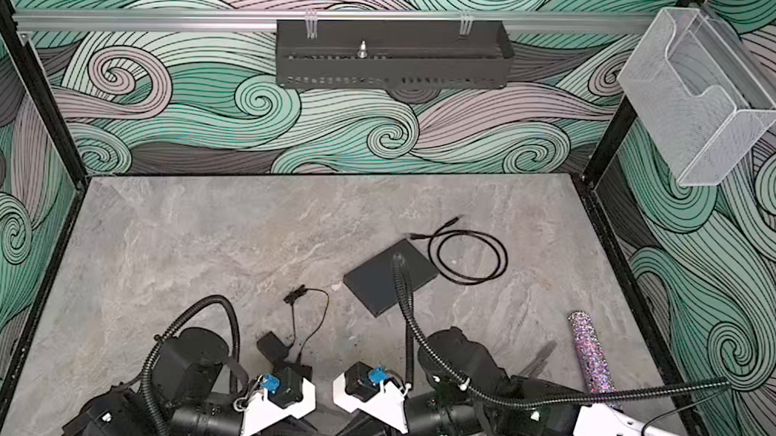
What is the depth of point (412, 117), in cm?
118.9
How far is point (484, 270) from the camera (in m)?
1.08
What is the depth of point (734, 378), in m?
0.87
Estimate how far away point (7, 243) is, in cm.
100.1
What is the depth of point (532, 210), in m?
1.19
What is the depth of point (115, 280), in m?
1.06
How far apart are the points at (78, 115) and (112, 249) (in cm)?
30.7
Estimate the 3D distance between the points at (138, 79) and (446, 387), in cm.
86.7
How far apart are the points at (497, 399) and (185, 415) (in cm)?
32.6
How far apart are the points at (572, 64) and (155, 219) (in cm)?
91.9
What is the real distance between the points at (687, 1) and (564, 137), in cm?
35.4
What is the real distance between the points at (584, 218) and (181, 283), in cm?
87.7
